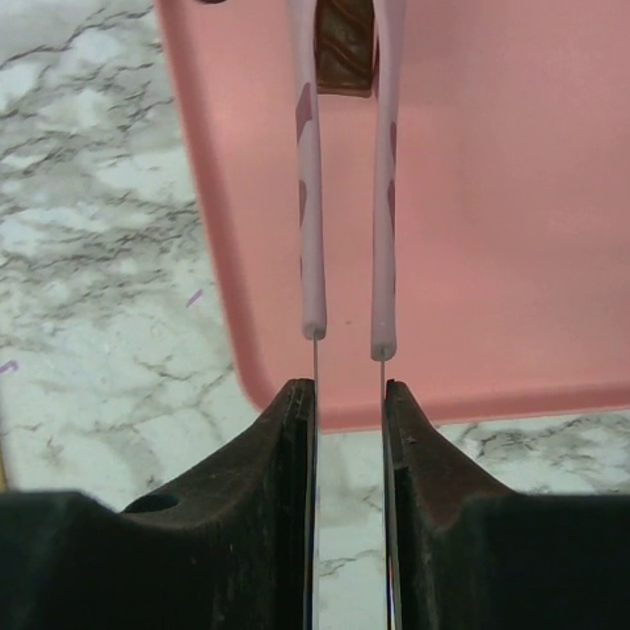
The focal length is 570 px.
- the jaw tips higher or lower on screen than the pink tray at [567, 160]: Lower.
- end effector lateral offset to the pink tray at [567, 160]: Right 87 mm.
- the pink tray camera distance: 236 mm.
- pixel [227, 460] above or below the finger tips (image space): Below.
